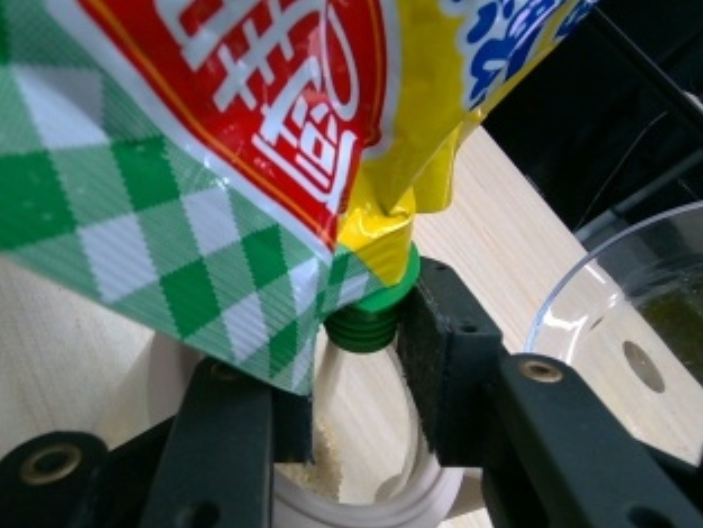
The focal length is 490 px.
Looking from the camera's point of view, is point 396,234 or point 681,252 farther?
point 681,252

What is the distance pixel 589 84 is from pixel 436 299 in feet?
6.079

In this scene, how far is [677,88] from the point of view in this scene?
104.4 cm

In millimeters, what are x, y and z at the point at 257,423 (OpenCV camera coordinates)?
(-12, 20, 61)

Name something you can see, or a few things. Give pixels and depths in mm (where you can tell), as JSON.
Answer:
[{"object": "green ribbed spout", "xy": [373, 315], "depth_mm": 92}, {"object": "white jar", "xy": [367, 504]}]

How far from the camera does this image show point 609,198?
1731 millimetres

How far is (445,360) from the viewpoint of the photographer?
7.8 cm

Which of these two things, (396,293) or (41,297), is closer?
(396,293)

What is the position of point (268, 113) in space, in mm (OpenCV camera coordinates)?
(-11, -20, 65)

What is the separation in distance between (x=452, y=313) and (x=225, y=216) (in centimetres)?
4.1

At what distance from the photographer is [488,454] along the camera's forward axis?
0.259 ft

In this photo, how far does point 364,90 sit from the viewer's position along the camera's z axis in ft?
0.239

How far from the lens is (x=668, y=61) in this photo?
1379 mm

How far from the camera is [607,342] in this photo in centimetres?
14.0

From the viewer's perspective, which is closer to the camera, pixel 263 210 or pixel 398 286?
pixel 263 210

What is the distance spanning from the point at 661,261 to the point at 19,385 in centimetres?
19.4

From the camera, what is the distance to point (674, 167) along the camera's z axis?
4.792 feet
